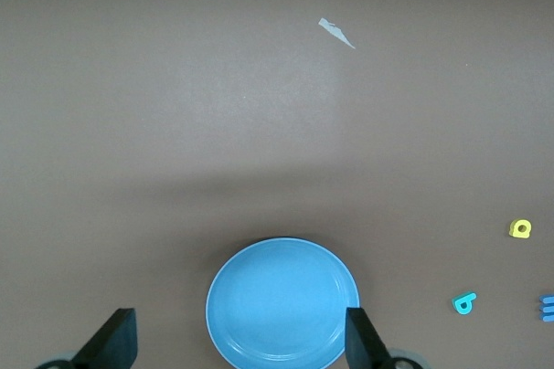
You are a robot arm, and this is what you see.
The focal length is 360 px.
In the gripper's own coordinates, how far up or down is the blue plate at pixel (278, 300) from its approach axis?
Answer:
122 mm down
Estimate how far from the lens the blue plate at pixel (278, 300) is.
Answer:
470 mm
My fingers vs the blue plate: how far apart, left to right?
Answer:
29 mm right
